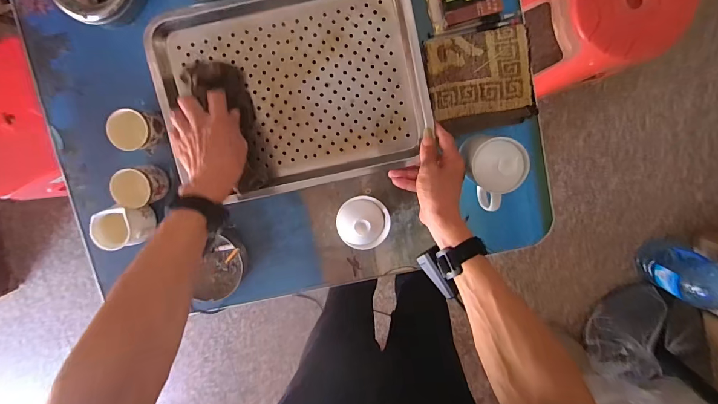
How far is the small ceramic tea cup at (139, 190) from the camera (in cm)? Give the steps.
Opposite edges: (109, 187), (169, 187)
Real size ≈ 9.4 cm
Size in pixels = 169 − 109 = 60 px
Focal length ≈ 350 px
Depth = focal length × real size ÷ size in pixels = 350 × 9.4 ÷ 60 = 54.8 cm
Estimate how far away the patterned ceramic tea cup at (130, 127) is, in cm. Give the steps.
Opposite edges: (105, 129), (163, 129)
Real size ≈ 8.9 cm
Size in pixels = 163 − 105 = 58 px
Depth = focal length × real size ÷ size in pixels = 350 × 8.9 ÷ 58 = 53.7 cm
